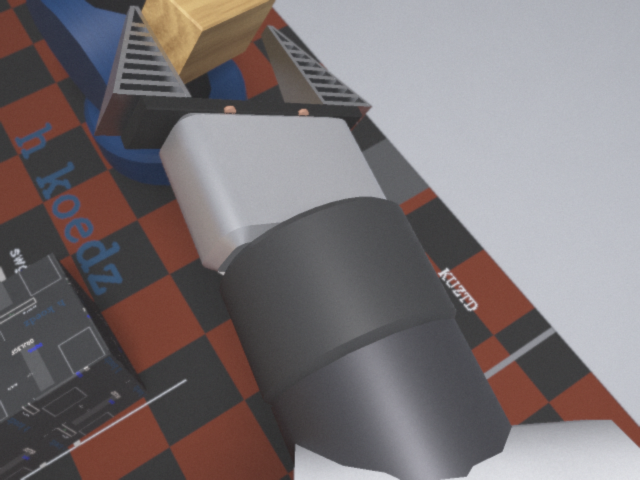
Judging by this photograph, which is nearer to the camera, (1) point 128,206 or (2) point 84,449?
(2) point 84,449

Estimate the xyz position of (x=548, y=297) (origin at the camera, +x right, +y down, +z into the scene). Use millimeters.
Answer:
(377, 95, 1083)

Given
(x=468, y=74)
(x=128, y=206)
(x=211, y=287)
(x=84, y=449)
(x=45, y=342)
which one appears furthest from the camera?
(x=468, y=74)

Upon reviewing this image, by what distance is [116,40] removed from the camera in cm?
36.0

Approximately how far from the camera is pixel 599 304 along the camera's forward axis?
3.524ft

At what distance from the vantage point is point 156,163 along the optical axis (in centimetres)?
44.0

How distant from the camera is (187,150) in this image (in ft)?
0.712

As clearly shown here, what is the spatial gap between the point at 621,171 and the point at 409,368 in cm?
115.0

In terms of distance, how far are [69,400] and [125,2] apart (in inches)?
8.41

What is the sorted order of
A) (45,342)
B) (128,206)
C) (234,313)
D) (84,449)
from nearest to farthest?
(234,313) < (45,342) < (84,449) < (128,206)

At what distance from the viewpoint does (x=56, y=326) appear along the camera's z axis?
33.7 cm

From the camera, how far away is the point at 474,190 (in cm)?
118.5

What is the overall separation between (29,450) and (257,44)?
341 millimetres

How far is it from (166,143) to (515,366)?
26.7cm

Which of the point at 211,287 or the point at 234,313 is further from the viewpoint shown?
the point at 211,287

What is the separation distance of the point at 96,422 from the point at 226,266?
214mm

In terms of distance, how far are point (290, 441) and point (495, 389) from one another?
0.223 metres

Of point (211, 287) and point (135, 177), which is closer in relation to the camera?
point (211, 287)

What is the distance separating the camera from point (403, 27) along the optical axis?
138.3 centimetres

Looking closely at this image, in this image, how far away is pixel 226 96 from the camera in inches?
18.13

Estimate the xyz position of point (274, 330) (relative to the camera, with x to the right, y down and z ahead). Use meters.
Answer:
(-0.014, 0.027, 0.197)

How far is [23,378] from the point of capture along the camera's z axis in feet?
1.064

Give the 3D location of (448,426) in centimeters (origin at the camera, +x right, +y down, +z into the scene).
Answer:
(3.5, 5.1, 18.0)
